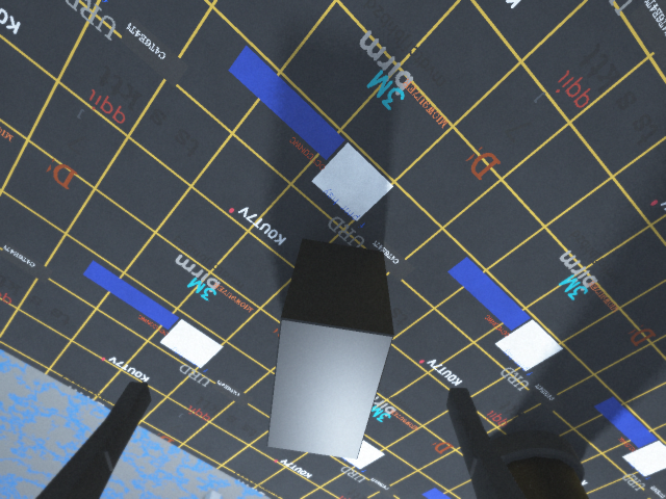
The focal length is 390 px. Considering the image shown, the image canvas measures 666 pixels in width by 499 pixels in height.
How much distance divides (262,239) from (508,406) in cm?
25.2

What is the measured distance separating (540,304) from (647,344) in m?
0.094

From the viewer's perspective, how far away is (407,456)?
1.213 ft

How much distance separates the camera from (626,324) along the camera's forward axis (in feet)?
0.933

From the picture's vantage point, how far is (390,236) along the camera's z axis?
0.856ft

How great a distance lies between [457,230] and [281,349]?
0.139m

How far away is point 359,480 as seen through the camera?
39.2cm

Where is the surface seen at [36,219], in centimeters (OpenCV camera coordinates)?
(-20.6, -2.1, 26.9)

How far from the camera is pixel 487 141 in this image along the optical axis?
0.228 metres

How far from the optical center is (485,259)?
0.265 metres

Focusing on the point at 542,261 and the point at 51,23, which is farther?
the point at 542,261

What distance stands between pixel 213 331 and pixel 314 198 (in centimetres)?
14.1

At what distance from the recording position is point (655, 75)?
0.207 m

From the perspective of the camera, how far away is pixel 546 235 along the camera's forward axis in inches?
10.01

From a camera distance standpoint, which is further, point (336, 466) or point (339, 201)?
point (336, 466)

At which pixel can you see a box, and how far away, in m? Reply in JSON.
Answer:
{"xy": [330, 349], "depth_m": 0.196}

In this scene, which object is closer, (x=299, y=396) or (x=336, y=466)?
(x=299, y=396)

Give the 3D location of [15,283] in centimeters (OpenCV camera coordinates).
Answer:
(-24.3, 2.6, 29.6)
